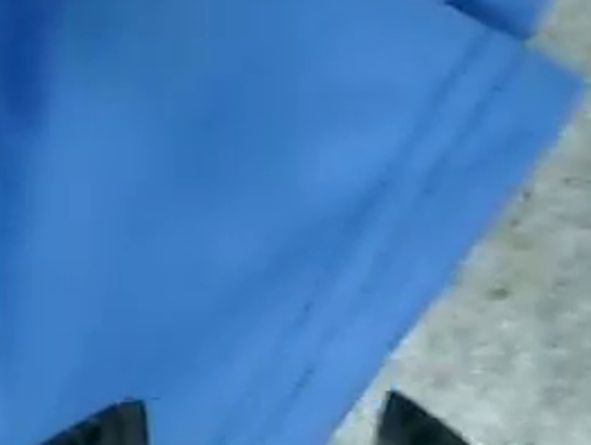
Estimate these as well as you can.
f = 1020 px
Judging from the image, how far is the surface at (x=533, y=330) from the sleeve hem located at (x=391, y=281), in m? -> Somewhere around 0.029 meters.
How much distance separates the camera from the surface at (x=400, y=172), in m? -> 0.181 meters, roughly.
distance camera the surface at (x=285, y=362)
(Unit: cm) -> Looks like 19.2 centimeters.
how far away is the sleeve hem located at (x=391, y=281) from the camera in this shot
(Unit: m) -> 0.188 meters from the camera.
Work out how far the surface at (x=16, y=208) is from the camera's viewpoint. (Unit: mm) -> 178 millimeters, roughly.
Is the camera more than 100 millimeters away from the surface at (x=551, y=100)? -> Yes
